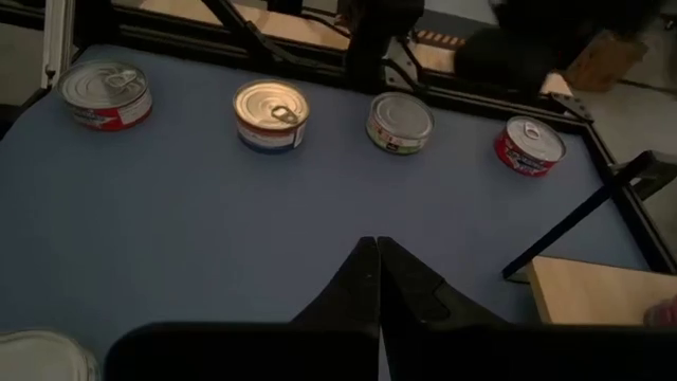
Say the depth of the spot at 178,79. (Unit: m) It's roughly 0.446 m from the lens.
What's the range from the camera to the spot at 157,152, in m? The spot at 157,152 sits about 0.367 m away.
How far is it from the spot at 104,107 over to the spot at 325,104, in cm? 25.6 cm or so.
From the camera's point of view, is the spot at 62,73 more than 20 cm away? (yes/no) Yes.
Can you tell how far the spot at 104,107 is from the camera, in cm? Depth: 35.0 cm.
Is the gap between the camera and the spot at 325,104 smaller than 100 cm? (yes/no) Yes.
